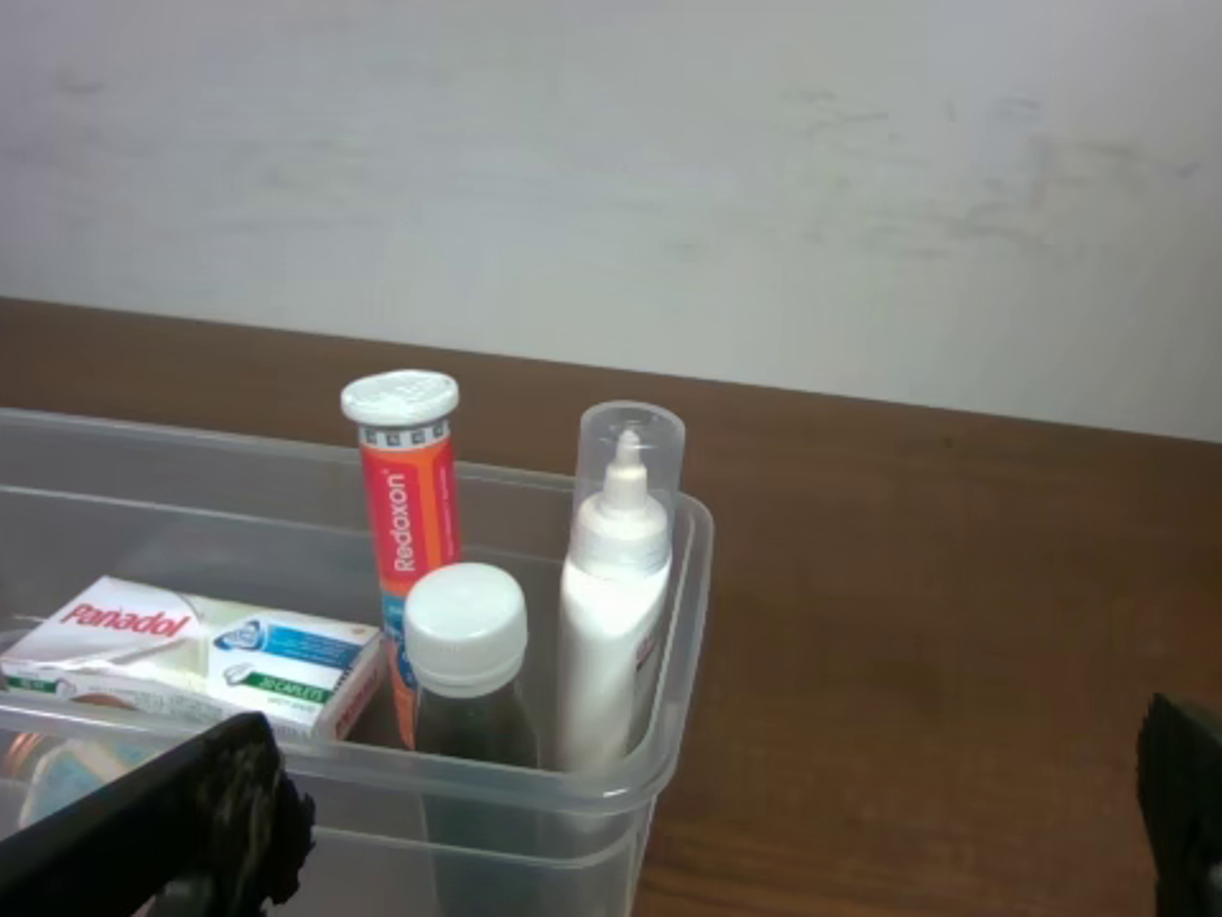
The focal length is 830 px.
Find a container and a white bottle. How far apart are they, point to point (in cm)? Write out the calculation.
Container: at (26, 500), depth ≈ 32.5 cm
White bottle: at (619, 559), depth ≈ 23.9 cm
Offset in the image plane ≈ 24.2 cm
Depth offset = 32.5 - 23.9 = 8.6 cm
Straight-line distance = √(offset in the image plane² + depth offset²) = √(24.2² + 8.6²) = 25.7 cm
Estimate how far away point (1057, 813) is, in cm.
30.3
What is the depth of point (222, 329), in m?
0.660
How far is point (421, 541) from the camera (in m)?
0.262
